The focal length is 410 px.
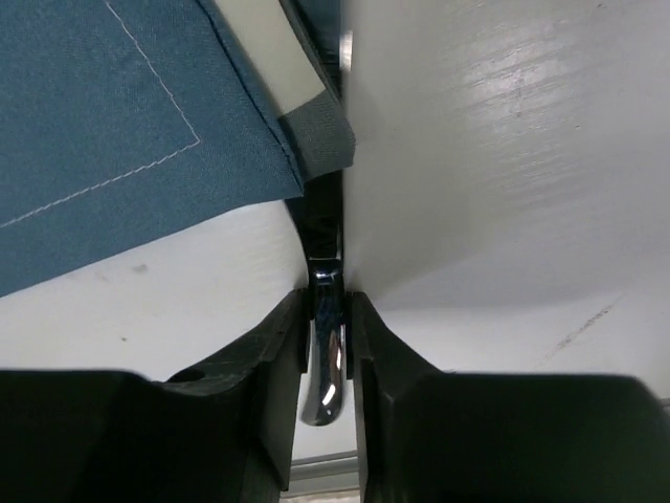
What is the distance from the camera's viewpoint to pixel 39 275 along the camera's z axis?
0.141 meters

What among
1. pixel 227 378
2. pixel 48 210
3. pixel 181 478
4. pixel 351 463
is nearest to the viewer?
pixel 181 478

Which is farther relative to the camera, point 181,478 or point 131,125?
point 131,125

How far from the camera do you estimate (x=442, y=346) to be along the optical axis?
0.546 ft

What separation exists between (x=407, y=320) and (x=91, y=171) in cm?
11.4

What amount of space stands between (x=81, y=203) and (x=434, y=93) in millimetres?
105

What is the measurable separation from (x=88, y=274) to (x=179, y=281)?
0.032 meters

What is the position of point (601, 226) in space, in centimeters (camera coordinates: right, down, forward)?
(7.8, -0.7, 12.4)

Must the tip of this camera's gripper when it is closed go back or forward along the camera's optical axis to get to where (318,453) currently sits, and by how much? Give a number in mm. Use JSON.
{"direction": "forward", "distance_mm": 91}

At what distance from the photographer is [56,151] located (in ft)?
0.357

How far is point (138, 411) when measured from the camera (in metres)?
0.040

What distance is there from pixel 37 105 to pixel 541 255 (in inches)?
5.83

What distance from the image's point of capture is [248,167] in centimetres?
10.8

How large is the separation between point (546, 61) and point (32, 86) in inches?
4.75

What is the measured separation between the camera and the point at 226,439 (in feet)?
0.188

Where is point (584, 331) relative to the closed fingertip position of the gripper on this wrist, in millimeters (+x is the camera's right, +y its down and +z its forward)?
(99, 13, 9)

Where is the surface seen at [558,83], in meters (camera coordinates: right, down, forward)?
(0.050, -0.039, 0.096)

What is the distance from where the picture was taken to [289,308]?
0.124 meters

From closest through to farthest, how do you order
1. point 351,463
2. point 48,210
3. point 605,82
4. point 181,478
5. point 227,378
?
point 181,478, point 227,378, point 605,82, point 48,210, point 351,463

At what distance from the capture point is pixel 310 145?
10.3cm

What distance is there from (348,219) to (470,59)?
0.054m

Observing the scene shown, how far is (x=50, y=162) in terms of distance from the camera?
11.1 centimetres

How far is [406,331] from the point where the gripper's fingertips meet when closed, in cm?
3.5

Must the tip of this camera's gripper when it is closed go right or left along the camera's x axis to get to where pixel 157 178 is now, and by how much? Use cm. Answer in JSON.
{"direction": "left", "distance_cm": 4.6}

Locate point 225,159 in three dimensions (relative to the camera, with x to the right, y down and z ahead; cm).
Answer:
(-3.1, -2.3, 10.7)

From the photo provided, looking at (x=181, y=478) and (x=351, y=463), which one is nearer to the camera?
(x=181, y=478)

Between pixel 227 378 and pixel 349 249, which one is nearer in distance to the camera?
pixel 227 378
